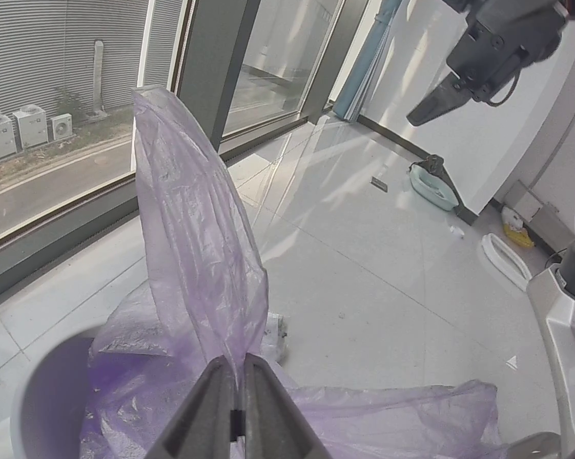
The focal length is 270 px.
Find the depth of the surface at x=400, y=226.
About 124.6 cm

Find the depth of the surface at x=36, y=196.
About 40.7 cm

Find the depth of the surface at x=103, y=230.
About 57.2 cm

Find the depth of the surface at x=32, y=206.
About 40.7 cm

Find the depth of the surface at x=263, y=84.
About 117.1 cm

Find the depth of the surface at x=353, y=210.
About 116.7 cm

